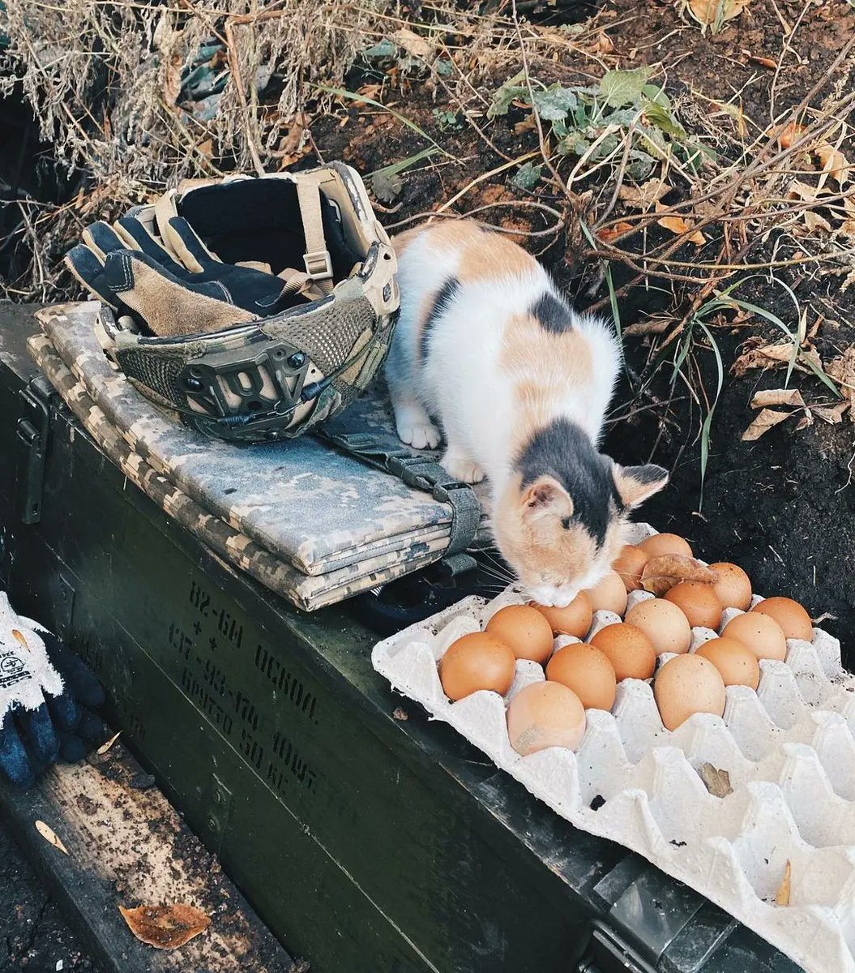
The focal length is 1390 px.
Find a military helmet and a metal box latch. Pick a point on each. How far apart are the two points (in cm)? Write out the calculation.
Military helmet: at (281, 340), depth ≈ 92.6 cm
Metal box latch: at (34, 447), depth ≈ 114.2 cm
Gap across the image ≈ 23.5 cm
Depth gap = 114.2 - 92.6 = 21.6 cm
Total distance = √(gap across the image² + depth gap²) = √(23.5² + 21.6²) = 31.9 cm
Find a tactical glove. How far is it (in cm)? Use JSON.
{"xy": [173, 280], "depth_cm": 99.4}
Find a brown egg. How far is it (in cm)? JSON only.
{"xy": [545, 718], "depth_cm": 81.0}
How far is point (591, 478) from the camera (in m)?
0.965
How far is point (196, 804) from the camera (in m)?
1.050
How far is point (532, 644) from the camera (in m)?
0.878
